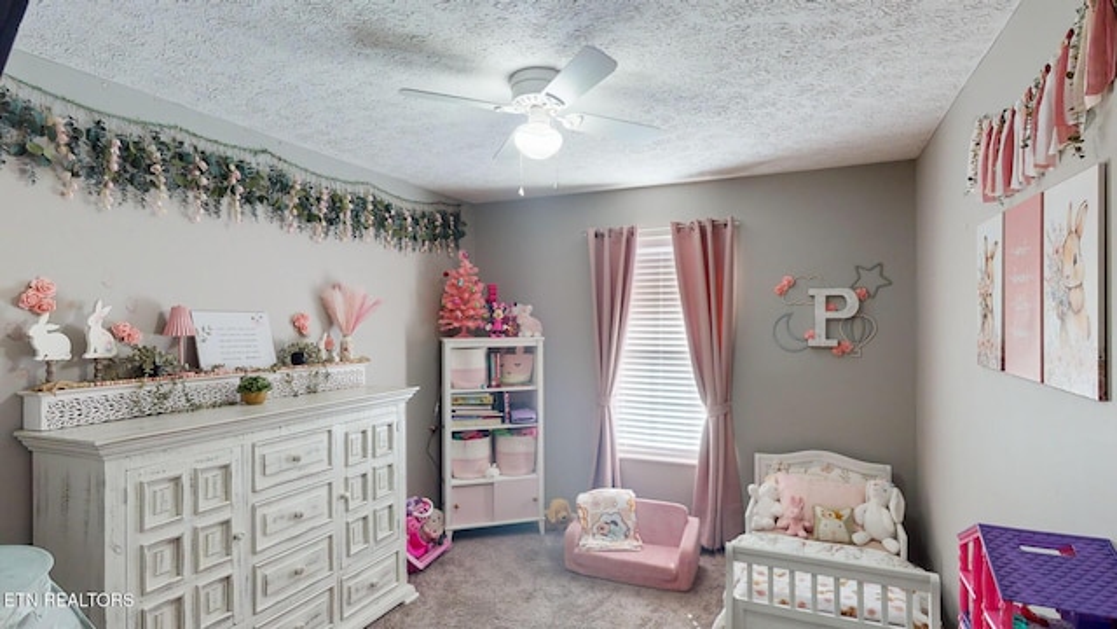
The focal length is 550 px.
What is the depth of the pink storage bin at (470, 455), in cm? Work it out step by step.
Edges: (470, 437), (470, 479)
Real span: about 29.1 cm
Apparent span = 479 - 437 = 42 px
Distance = focal length * real span / apparent span = 550 * 29.1 / 42 = 381.1 cm
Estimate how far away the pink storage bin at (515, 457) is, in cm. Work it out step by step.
Edges: (494, 455), (536, 455)
Real span: about 29.9 cm
Apparent span = 536 - 494 = 42 px
Distance = focal length * real span / apparent span = 550 * 29.9 / 42 = 391.5 cm
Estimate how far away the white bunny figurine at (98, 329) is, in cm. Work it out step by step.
Edges: (102, 300), (98, 359)
Real span: about 22.6 cm
Apparent span = sqrt((102 - 98)^2 + (359 - 300)^2) = 59 px
Distance = focal length * real span / apparent span = 550 * 22.6 / 59 = 210.7 cm
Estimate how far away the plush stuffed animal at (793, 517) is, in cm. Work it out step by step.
Edges: (793, 495), (793, 536)
Real span: about 23.0 cm
Apparent span = 536 - 495 = 41 px
Distance = focal length * real span / apparent span = 550 * 23.0 / 41 = 308.5 cm
